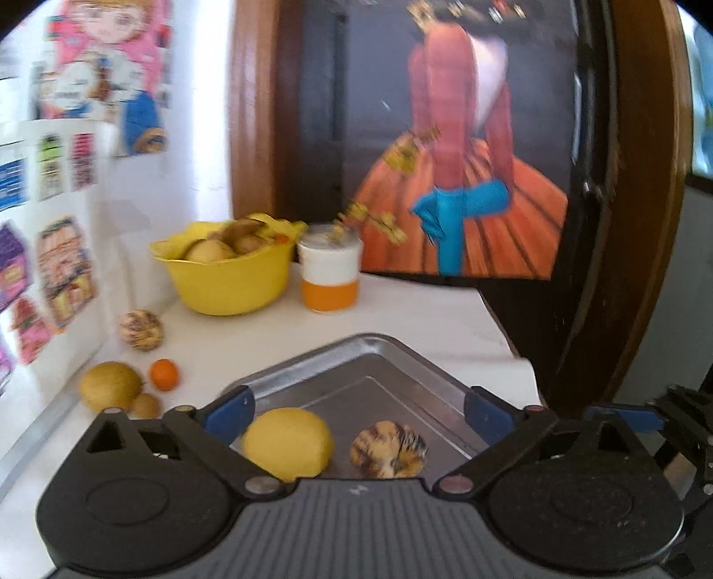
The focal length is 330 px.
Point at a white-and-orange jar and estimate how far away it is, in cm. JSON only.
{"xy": [330, 264], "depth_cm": 41.2}
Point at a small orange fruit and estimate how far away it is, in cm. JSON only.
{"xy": [161, 373], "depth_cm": 28.8}
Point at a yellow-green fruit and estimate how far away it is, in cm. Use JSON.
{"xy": [290, 443], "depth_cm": 20.4}
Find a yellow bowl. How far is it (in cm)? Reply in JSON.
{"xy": [241, 284], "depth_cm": 38.7}
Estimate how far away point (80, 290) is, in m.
0.26
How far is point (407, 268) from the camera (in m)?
0.82
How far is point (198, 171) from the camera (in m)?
0.49
